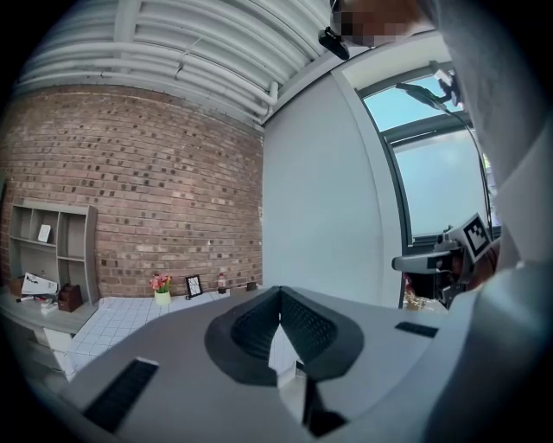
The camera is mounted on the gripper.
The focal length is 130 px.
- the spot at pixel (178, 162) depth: 86.9 cm.
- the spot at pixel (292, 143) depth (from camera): 115.3 cm.
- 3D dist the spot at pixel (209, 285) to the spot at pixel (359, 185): 131.1 cm.
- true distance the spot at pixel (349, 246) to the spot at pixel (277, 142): 126.6 cm.
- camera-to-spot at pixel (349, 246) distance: 72.6 cm.
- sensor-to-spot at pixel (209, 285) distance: 93.9 cm.
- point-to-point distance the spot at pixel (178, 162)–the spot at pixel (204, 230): 61.4 cm.
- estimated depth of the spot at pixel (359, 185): 70.7 cm.
